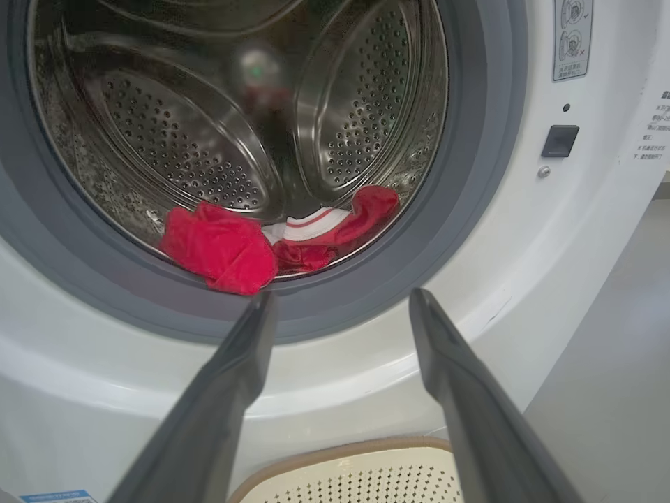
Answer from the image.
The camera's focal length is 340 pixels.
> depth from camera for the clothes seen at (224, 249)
I'd say 0.288 m.
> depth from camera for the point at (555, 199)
I'd say 0.246 m.
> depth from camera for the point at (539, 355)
I'd say 0.328 m.
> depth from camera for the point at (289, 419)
I'd say 0.333 m.
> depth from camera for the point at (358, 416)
I'd say 0.353 m.
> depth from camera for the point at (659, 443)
I'd say 0.516 m.
